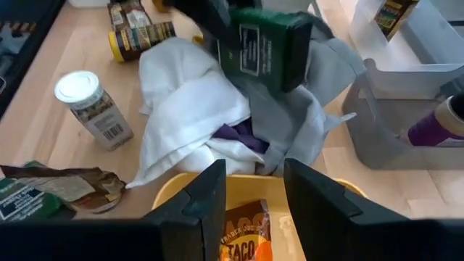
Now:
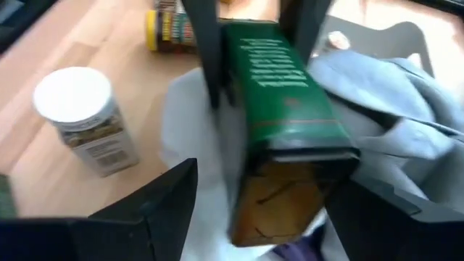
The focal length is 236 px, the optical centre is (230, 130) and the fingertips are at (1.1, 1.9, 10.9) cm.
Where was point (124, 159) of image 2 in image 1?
[121, 132]
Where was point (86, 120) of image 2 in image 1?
[89, 98]
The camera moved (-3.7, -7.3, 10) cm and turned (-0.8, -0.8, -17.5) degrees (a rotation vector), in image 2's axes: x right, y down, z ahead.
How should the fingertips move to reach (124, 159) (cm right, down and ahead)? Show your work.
In image 1: (121, 132)
Lens distortion: small
Corrected for the turn = (121, 132) rotated by (0.8, 0.8, 17.5) degrees = (130, 97)
Parallax in y = 97 - 159 = -62 px
Pixels from centre = 97 - 130 = -33 px
Depth = (focal length * move down - pixels from centre * move ahead) / parallax = (236 * (-7.3) - (-33) * 10) / (-62) = (-1722.8 - (-330)) / (-62) = -1392.8 / (-62) = 22.5 cm
Right of the camera = (x - centre x) * depth / focal length = (124 - 230) * 22.5 / 236 = -10.1 cm
Down from the camera = (y - centre y) * depth / focal length = (159 - 130) * 22.5 / 236 = 2.8 cm
Offset = (right, down, depth) - fingertips = (-10.1, 2.8, 22.5) - (1.1, 1.9, 10.9) = (-11.2, 0.9, 11.6) cm
Between the fingers? no
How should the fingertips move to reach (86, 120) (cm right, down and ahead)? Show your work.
In image 1: (89, 98)
Lens distortion: small
Corrected for the turn = (89, 98) rotated by (0.8, 0.8, 17.5) degrees = (109, 55)
Parallax in y = 55 - 120 = -65 px
Pixels from centre = 55 - 130 = -75 px
Depth = (focal length * move down - pixels from centre * move ahead) / parallax = (236 * (-7.3) - (-75) * 10) / (-65) = (-1722.8 - (-750)) / (-65) = -972.8 / (-65) = 15.0 cm
Right of the camera = (x - centre x) * depth / focal length = (86 - 230) * 15.0 / 236 = -9.2 cm
Down from the camera = (y - centre y) * depth / focal length = (120 - 130) * 15.0 / 236 = -0.6 cm
Offset = (right, down, depth) - fingertips = (-9.2, -0.6, 15.0) - (1.1, 1.9, 10.9) = (-10.3, -2.5, 4.1) cm
Between the fingers? no
